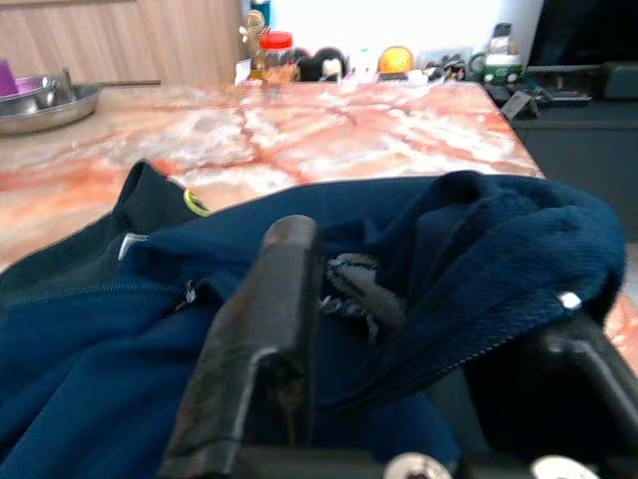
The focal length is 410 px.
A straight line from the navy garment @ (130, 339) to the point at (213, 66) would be 108 cm long.
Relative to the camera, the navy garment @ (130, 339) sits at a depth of 12 cm.
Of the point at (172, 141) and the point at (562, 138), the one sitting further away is the point at (562, 138).
